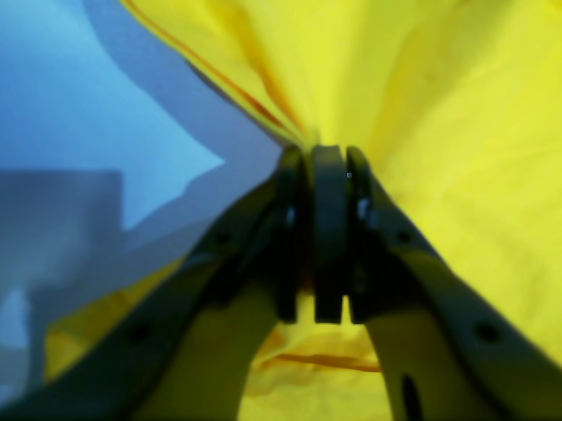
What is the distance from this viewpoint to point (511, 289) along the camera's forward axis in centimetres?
15.3

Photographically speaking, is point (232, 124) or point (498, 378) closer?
point (498, 378)

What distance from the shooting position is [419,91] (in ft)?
0.45

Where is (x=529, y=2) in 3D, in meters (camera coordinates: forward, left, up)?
(0.131, -0.085, 0.071)

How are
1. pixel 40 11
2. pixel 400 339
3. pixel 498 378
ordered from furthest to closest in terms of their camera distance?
pixel 40 11 > pixel 400 339 > pixel 498 378

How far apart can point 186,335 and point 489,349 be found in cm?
4.6

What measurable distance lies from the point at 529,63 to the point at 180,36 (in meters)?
0.12

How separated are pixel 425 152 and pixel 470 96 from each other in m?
0.02

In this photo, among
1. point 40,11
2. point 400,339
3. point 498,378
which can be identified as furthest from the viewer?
point 40,11

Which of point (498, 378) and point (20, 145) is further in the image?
point (20, 145)

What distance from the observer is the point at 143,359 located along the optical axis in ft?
0.20

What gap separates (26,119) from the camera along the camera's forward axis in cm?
13.8

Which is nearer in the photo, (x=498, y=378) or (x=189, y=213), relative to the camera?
(x=498, y=378)

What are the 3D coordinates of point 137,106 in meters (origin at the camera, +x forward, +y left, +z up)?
(0.138, 0.046, 0.034)

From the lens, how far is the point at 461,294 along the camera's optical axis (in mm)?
69

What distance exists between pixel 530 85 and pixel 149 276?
0.15 metres

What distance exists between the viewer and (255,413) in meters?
0.16

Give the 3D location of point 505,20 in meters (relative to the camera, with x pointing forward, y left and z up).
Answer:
(0.131, -0.076, 0.065)

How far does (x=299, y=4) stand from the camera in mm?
133

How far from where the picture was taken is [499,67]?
0.444ft

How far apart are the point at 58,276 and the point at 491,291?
0.16 metres

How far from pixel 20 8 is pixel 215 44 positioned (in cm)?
6.0

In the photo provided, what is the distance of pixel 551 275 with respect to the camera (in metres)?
0.15
